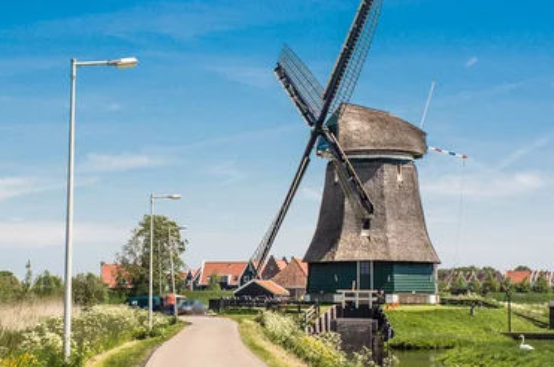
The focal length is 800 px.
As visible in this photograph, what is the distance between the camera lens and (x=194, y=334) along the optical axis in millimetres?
37954

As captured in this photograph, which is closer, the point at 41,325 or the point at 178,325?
the point at 41,325

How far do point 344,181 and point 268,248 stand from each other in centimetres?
866

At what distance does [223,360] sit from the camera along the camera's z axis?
2507 cm

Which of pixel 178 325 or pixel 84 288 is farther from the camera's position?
pixel 84 288

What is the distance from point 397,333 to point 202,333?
15.9 m

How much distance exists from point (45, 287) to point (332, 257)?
22977 millimetres

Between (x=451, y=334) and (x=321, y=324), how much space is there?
7.85 m

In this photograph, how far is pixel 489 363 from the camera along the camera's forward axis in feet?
125

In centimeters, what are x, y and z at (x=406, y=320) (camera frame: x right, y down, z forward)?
(839, 888, 5292)

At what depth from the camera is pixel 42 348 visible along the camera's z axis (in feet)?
62.1

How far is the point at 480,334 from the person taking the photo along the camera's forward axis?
51491 mm

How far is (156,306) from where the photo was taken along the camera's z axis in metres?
73.2

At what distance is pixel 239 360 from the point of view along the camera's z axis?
25.2 meters

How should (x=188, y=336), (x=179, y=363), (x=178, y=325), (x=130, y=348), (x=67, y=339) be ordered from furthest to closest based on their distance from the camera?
(x=178, y=325) > (x=188, y=336) > (x=130, y=348) > (x=179, y=363) > (x=67, y=339)

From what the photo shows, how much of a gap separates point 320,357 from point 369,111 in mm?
37027

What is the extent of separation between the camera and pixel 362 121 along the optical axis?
195ft

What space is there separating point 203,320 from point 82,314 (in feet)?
80.8

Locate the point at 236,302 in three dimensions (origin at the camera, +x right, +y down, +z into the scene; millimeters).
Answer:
(-3453, 10132, 68213)

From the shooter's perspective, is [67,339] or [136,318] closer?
[67,339]

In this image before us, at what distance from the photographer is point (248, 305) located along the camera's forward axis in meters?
68.0

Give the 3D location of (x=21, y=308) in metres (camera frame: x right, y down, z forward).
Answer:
(-10.02, 4.91, 30.75)

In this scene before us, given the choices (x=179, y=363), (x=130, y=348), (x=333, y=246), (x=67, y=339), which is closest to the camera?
(x=67, y=339)
